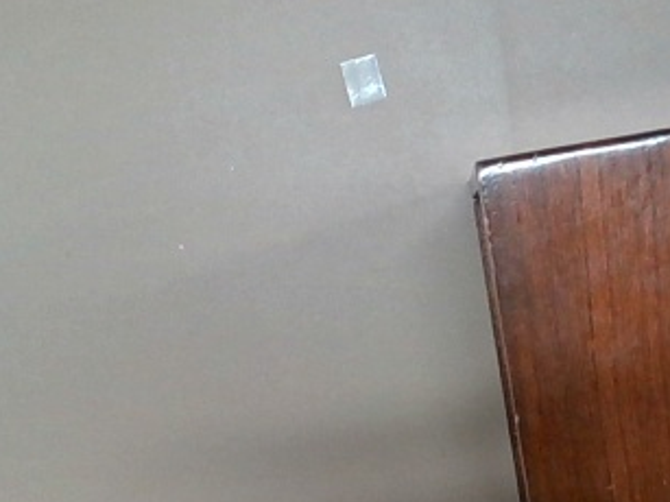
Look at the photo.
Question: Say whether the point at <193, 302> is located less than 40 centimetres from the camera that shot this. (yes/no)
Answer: no

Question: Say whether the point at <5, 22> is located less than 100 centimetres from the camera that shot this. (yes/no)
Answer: yes

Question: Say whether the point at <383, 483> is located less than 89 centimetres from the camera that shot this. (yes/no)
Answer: yes

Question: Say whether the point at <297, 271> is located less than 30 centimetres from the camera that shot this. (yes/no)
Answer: no

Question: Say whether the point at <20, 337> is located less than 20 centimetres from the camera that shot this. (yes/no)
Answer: no

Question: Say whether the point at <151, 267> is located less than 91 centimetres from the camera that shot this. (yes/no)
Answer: yes

